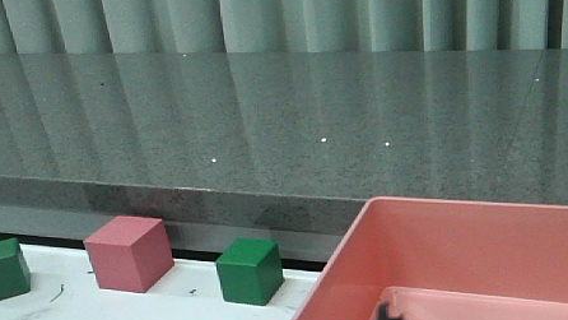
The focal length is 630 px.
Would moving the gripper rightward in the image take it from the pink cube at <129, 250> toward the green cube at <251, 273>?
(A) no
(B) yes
B
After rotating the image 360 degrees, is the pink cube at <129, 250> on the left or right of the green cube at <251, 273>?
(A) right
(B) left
B
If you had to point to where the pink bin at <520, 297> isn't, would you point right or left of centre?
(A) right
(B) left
B
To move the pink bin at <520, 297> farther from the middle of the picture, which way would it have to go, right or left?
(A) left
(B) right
B
